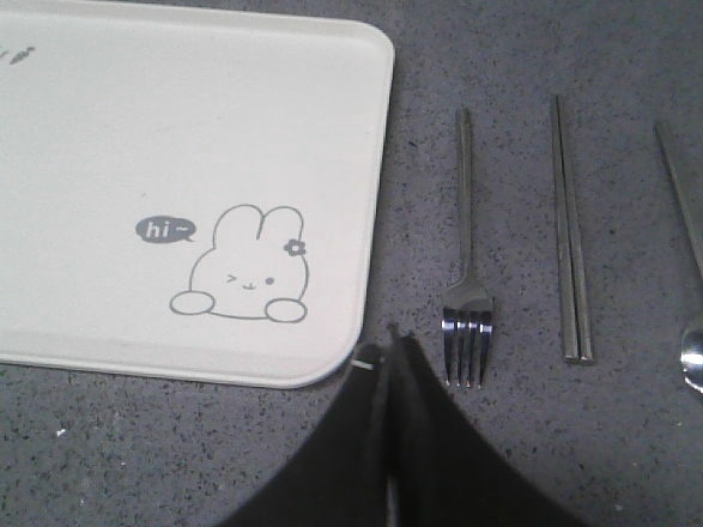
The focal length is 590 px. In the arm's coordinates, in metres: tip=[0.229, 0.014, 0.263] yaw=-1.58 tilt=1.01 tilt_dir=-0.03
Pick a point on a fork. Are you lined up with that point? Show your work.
Fork: at (467, 314)
Where the gripper would land if it went straight down: below the picture
Gap right in the picture ≈ 0.042 m
Gap up in the picture ≈ 0.097 m
Picture right, in the arm's axes = (cos(yaw), sin(yaw)) = (cos(-1.58), sin(-1.58)) = (-0.009, -1.000)
Picture up, in the arm's axes = (-sin(yaw), cos(yaw)) = (1.000, -0.009)
Move = gap right × picture right + gap up × picture up = 0.042 × (-0.009, -1.000) + 0.097 × (1.000, -0.009) = (0.097, -0.043) m
Target = tip + move = (0.229, 0.014) + (0.097, -0.043) = (0.326, -0.029) m
Distance to move = √(0.097² + (-0.043)²) = 0.106 m
Lined up (within 0.02 m)? 0.106 ≥ 0.02, so no
